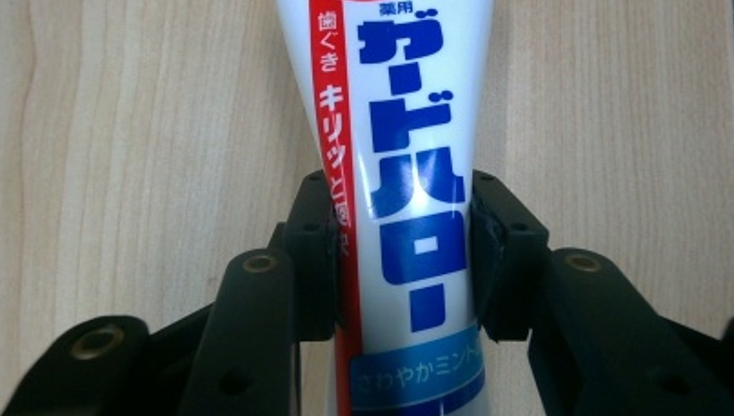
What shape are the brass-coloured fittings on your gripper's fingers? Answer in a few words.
Round, like small rings
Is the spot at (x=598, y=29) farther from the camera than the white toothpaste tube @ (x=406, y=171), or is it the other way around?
The spot at (x=598, y=29).
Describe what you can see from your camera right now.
My black gripper jaws are closed around a white tube with a red stripe and large blue Japanese lettering. Behind it is a pale, wood-grained surface, with no other objects in view.
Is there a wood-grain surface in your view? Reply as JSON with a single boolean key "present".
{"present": true}
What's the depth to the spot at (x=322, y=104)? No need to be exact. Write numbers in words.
Nine centimetres.
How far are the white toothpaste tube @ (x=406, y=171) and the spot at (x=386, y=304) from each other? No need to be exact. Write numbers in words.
Three centimetres.
